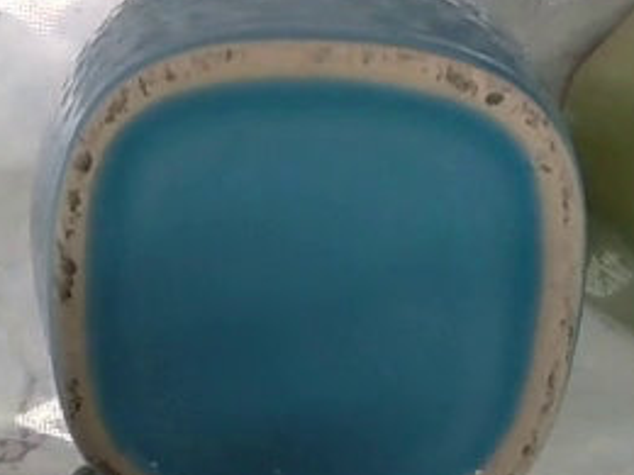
Compute the depth of pixel [544, 291] in camera coordinates. -> Looks like 8.9 cm.
When you look at this picture and think about how far things are from the camera, which would you say is nearer, pixel [615, 395] or pixel [110, 108]? -> It looks like pixel [110, 108] is nearer.
Distance between pixel [15, 371] and pixel [615, 395] please -> roughly 12.9 cm
From the camera's viewpoint, is pixel [249, 159] closer in than pixel [15, 371]? Reply YES or NO. -> YES
distance from camera to pixel [262, 383]? -> I'd say 9.1 cm.
